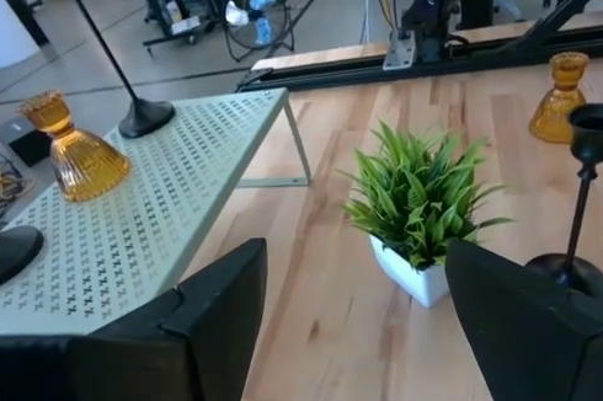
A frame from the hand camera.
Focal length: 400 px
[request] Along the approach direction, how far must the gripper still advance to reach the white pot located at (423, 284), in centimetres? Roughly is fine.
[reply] roughly 18 centimetres
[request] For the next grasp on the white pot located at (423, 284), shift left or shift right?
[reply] right
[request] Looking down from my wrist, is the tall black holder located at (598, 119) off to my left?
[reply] no
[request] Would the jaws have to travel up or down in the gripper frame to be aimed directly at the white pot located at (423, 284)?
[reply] down
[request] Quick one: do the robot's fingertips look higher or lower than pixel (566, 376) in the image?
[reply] higher
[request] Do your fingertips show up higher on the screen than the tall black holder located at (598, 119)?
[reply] no
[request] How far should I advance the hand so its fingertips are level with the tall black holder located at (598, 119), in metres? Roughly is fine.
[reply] roughly 0.14 metres
